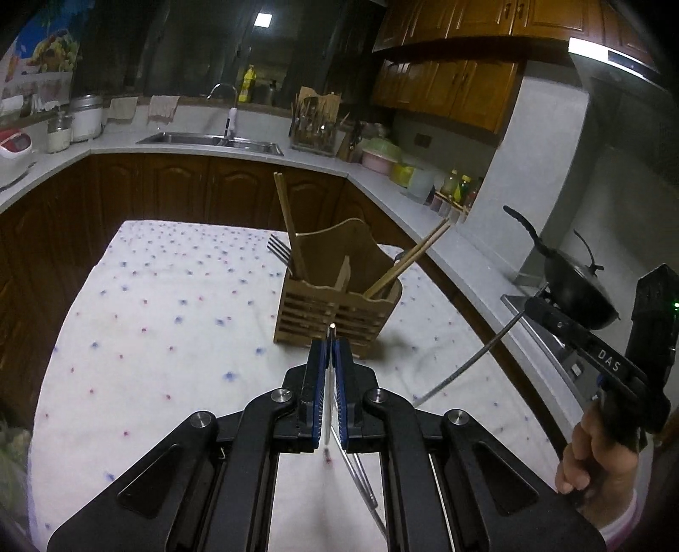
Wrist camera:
When you look at this photo, can you tell me which of the two, the point at (363, 322) or the point at (240, 185), is positioned farther away from the camera that took it?

point at (240, 185)

does the camera sit more than 0.8 inches from the point at (227, 487)
Answer yes or no.

Yes

Tell me which of the point at (170, 300) and the point at (389, 135) is more distant from the lens.

point at (389, 135)

